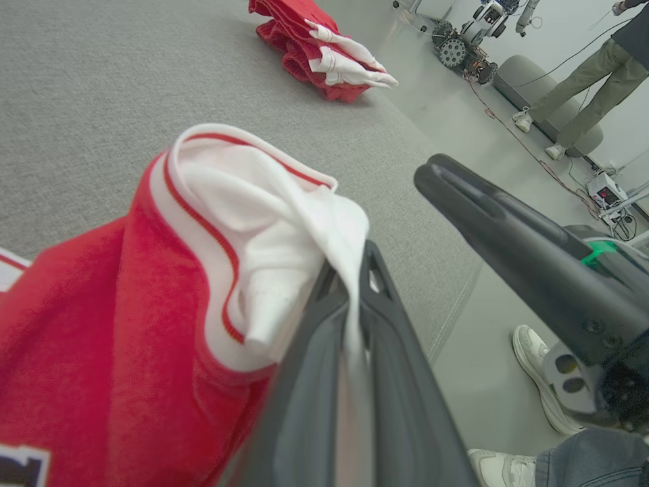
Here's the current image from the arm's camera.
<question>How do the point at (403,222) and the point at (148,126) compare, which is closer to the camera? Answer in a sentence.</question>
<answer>The closer one is the point at (148,126).</answer>
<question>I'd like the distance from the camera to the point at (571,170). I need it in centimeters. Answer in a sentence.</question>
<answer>The point at (571,170) sits about 254 centimetres away.</answer>
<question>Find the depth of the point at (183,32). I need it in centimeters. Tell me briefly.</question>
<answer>Roughly 29 centimetres.</answer>
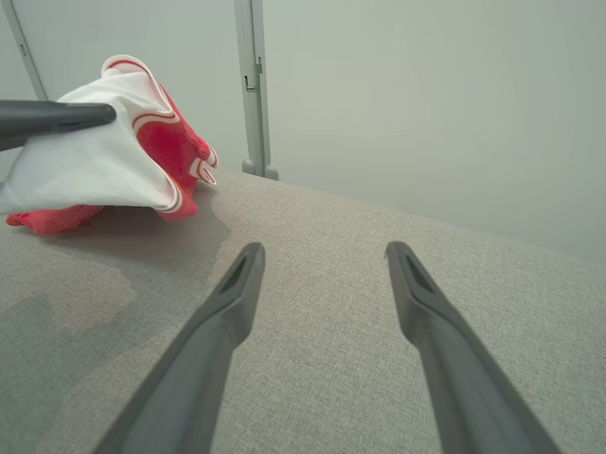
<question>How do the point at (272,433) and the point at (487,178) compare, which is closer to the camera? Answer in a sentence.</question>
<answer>The closer one is the point at (272,433).</answer>
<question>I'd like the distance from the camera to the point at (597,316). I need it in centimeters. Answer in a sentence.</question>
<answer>The point at (597,316) sits about 24 centimetres away.</answer>
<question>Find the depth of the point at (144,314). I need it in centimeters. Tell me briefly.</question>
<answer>Roughly 24 centimetres.</answer>
